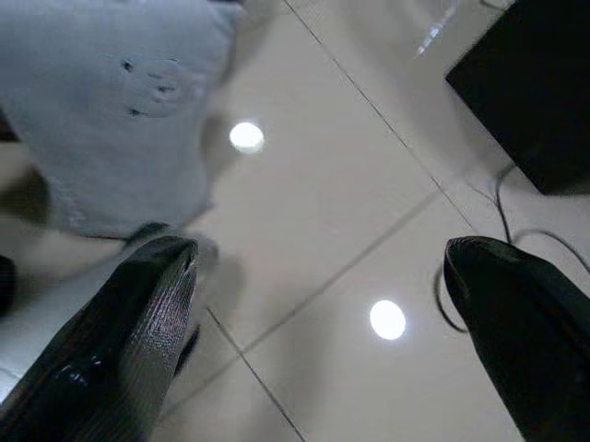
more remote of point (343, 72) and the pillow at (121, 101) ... Point (343, 72)
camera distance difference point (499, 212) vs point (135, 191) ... 31.0 cm
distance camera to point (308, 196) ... 76.0 cm
